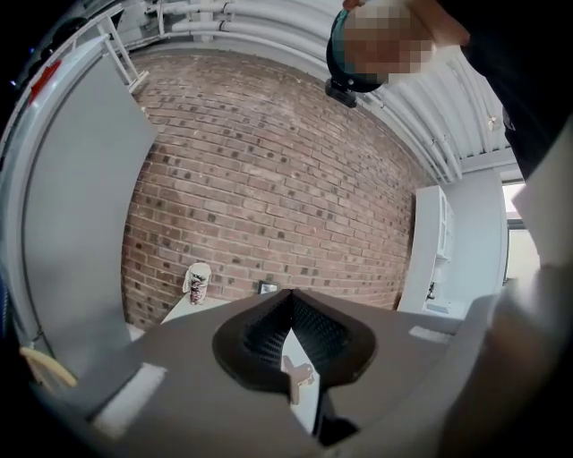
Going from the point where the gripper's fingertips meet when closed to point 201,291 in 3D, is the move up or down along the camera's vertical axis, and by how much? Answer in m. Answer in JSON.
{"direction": "down", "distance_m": 0.215}

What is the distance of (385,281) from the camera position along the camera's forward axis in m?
0.96

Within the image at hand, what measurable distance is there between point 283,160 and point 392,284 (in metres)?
1.37

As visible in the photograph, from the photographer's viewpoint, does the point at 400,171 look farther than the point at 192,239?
Yes

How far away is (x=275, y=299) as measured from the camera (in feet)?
0.31

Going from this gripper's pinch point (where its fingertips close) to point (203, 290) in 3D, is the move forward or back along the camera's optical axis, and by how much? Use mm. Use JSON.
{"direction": "forward", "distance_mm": 371}

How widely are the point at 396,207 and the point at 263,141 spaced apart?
117.0 centimetres

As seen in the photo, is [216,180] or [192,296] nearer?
[192,296]

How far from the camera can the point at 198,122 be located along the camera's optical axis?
542mm

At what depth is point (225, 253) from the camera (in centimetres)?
60.5

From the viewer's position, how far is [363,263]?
0.87 meters

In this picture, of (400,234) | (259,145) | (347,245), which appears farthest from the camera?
(400,234)

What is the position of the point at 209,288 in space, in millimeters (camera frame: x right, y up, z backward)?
(-386, -305, -576)

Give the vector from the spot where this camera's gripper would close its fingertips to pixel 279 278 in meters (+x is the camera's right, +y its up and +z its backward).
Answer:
(-0.051, -0.222, -0.576)

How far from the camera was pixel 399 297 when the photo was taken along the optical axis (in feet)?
3.45

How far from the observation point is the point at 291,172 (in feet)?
2.31

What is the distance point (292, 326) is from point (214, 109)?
0.97m

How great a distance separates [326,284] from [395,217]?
0.85 meters

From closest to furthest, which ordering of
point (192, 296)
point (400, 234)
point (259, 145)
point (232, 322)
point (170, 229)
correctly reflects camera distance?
1. point (232, 322)
2. point (192, 296)
3. point (170, 229)
4. point (259, 145)
5. point (400, 234)

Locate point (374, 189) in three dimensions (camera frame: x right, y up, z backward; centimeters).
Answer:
(65.7, 28.4, -90.8)

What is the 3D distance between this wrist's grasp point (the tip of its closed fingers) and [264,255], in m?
0.57

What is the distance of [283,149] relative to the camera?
689 mm

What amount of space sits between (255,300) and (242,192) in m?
0.61

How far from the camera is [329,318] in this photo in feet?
0.21

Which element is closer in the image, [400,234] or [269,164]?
[269,164]

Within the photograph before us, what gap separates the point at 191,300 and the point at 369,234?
1107mm

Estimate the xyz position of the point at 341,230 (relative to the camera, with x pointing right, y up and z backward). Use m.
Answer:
(0.331, -0.024, -0.804)
